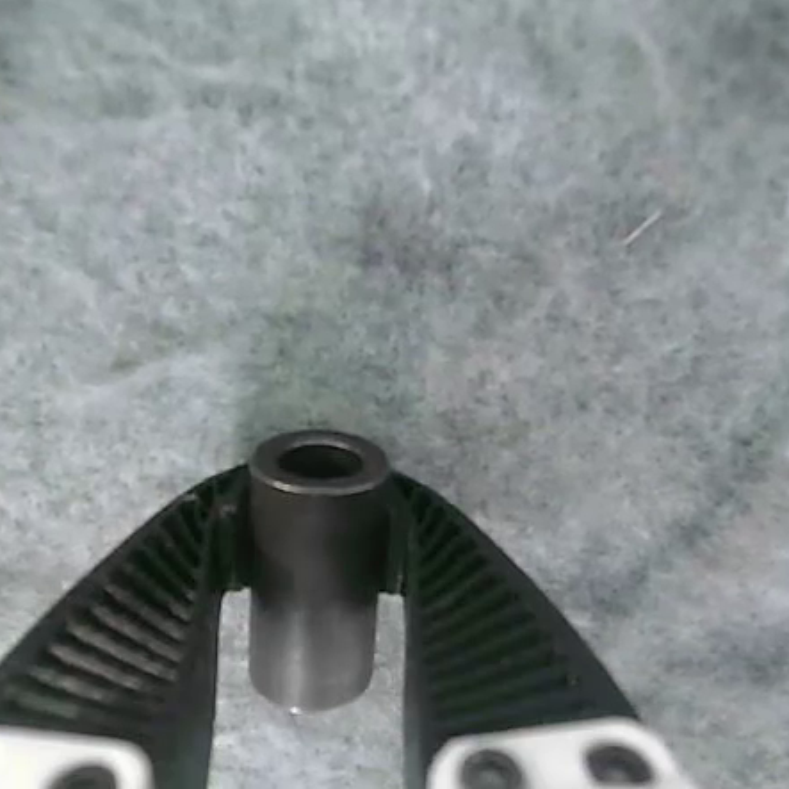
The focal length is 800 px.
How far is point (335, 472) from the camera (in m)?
0.117
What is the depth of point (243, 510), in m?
0.112
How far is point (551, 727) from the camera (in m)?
0.078
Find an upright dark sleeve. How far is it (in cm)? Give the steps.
Pixel: (317, 595)
Edge pixels: (311, 712), (326, 431)
Size in pixels = √((326 − 311)² + (712 − 431)²) = 281 px
Real size ≈ 4.0 cm
Depth = focal length × real size ÷ size in pixels = 800 × 4.0 ÷ 281 = 11.4 cm
